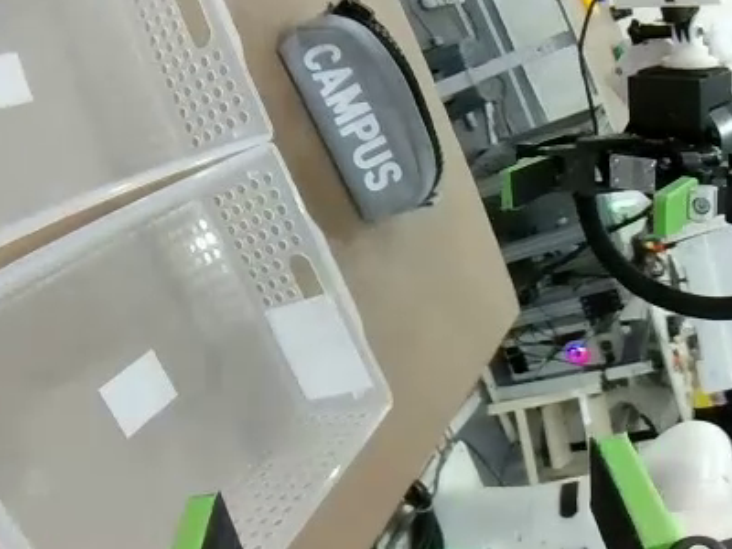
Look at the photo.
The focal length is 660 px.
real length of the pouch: 0.208 m
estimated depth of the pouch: 0.616 m
